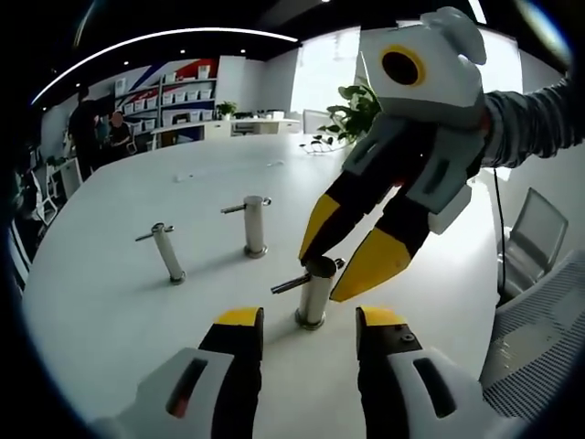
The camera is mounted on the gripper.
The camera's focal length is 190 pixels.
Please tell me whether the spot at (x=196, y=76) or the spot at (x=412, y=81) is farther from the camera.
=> spot at (x=196, y=76)
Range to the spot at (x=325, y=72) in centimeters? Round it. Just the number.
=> 280
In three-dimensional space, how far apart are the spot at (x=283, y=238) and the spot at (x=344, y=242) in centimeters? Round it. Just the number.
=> 8
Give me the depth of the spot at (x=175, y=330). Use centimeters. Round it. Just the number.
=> 12
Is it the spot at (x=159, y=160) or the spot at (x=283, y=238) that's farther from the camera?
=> spot at (x=159, y=160)
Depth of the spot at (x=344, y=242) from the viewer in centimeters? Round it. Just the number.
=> 25
